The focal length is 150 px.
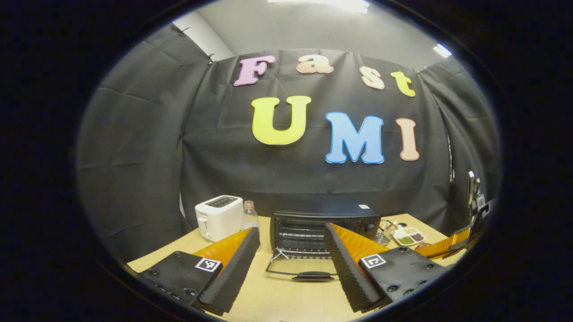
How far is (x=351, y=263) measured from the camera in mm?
64

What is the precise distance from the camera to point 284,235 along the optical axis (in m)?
0.498

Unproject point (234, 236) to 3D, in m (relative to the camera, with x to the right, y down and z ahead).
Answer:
(-0.050, 0.077, 0.113)

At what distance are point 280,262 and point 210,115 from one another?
985mm

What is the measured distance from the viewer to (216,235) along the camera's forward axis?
43.5 cm

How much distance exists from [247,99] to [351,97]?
64.6 cm

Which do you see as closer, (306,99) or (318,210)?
(318,210)

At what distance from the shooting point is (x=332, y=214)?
395 mm

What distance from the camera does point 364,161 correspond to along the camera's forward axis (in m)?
0.718

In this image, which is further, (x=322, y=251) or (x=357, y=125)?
(x=357, y=125)

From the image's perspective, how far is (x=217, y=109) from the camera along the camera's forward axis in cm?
80.5

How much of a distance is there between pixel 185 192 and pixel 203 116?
0.608 metres

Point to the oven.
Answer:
[321, 222]

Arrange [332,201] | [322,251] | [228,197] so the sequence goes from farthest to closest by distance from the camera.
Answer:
1. [228,197]
2. [332,201]
3. [322,251]

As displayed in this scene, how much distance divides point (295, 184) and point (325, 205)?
0.311 m

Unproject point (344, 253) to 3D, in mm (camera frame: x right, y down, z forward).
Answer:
(42, 73, 79)

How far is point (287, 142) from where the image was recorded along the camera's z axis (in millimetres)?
753

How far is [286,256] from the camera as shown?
15.49 inches
